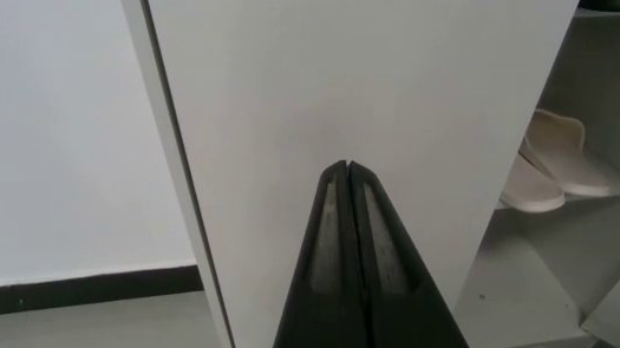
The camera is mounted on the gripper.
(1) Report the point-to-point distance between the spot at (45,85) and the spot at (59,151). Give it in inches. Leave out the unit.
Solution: 4.1
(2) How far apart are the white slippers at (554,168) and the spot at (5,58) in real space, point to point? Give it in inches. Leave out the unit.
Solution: 28.2
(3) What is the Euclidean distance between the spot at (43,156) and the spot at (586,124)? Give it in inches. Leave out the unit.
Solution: 31.5
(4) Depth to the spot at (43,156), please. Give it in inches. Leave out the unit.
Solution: 22.8
